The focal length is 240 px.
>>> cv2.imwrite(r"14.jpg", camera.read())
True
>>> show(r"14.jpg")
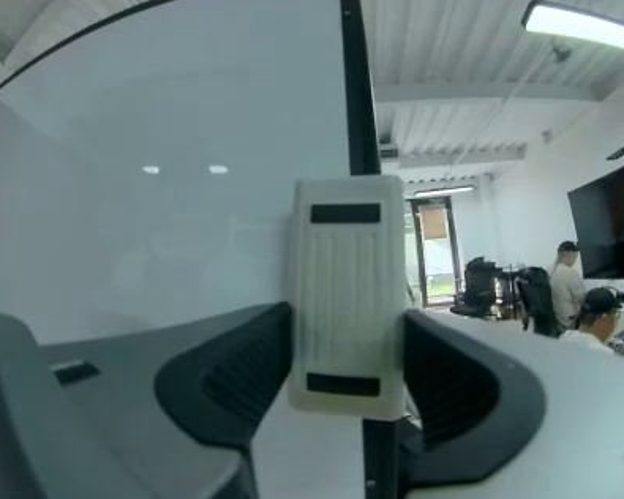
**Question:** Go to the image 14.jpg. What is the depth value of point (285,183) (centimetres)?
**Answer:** Approximately 14.6 cm

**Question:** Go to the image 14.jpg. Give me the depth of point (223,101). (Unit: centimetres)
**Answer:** Approximately 15.5 cm

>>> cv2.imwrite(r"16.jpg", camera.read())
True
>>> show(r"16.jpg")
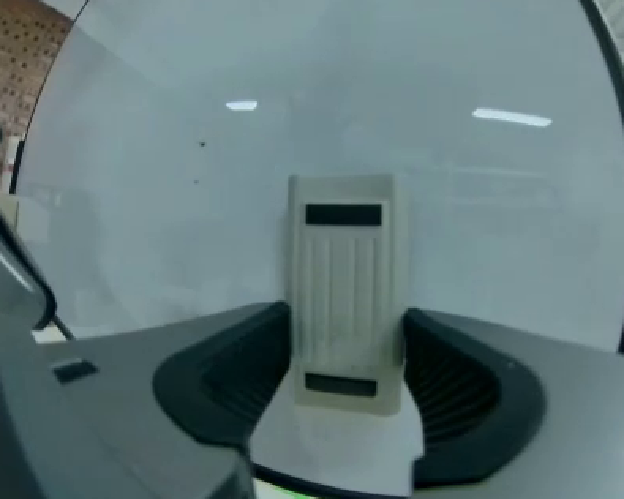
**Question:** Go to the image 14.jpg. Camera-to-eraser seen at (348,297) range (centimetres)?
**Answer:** Approximately 10.1 cm

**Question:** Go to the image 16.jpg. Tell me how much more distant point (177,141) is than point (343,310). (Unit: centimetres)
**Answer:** Approximately 6.7 cm

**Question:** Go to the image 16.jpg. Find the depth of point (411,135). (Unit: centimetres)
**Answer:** Approximately 11.3 cm

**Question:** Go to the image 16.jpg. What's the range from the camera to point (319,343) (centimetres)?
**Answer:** Approximately 10.4 cm

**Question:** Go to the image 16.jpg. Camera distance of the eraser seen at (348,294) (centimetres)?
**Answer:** Approximately 9.5 cm

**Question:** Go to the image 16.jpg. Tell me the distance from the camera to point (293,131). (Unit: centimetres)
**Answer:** Approximately 13.4 cm

